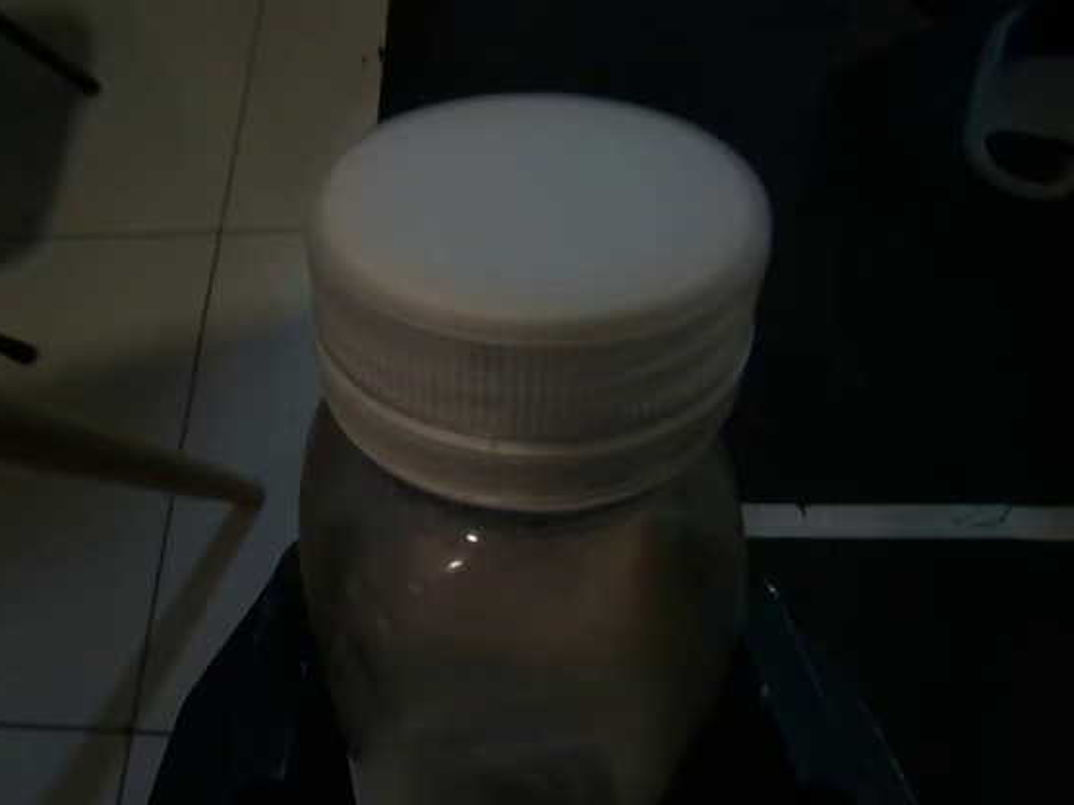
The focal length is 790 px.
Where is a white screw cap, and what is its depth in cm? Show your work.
Position in the image: (542, 254)
Edge pixels: (309, 277), (754, 327)
Size in the image = √((754 − 309)² + (327 − 277)²) = 448 px
Physical size ≈ 3.4 cm
Distance from the camera = focal length × physical size ÷ size in the image = 790 × 3.4 ÷ 448 = 6.0 cm
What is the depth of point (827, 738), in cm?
6.5
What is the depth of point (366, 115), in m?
1.006
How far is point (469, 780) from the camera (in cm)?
7.5
